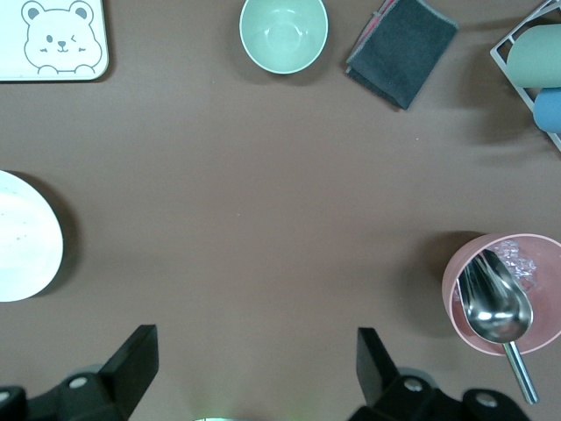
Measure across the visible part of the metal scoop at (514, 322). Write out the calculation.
Real size ≈ 7.9 cm
Opposite edges: (489, 341), (531, 310)
Size in the image = sqrt((531 - 489)^2 + (341 - 310)^2) = 52 px
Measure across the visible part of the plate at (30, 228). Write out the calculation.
Real size ≈ 18.4 cm
Opposite edges: (31, 187), (31, 296)
Size in the image = 296 - 187 = 109 px
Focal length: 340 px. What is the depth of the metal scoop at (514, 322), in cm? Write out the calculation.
Distance = focal length * real size / size in the image = 340 * 7.9 / 52 = 51.7 cm
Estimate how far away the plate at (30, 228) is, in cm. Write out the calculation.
Distance = focal length * real size / size in the image = 340 * 18.4 / 109 = 57.4 cm
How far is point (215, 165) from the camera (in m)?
0.55
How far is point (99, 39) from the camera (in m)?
0.51
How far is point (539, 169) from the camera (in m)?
0.56
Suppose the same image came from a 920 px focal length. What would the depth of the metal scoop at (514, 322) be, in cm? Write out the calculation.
Distance = focal length * real size / size in the image = 920 * 7.9 / 52 = 139.8 cm
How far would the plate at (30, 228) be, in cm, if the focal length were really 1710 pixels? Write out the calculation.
Distance = focal length * real size / size in the image = 1710 * 18.4 / 109 = 288.7 cm
